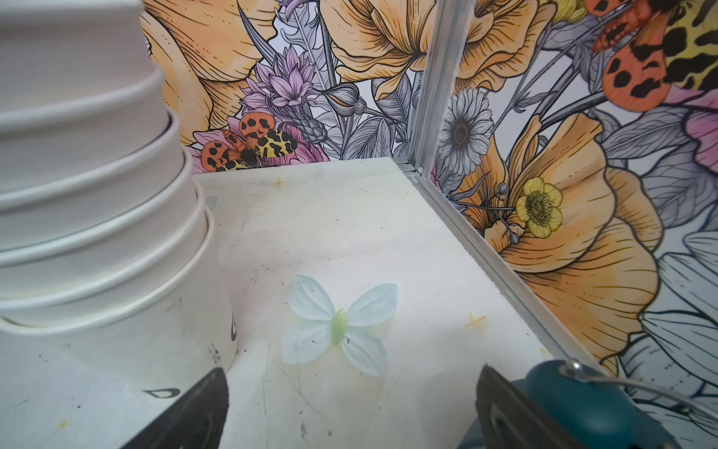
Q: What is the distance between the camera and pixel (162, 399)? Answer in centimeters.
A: 17.2 cm
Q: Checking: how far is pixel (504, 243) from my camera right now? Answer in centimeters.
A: 35.0 cm
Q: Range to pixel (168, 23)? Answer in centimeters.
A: 30.1 cm
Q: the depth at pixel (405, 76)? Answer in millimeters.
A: 415 mm
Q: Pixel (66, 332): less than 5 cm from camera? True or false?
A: false
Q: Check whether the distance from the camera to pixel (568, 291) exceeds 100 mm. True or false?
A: true
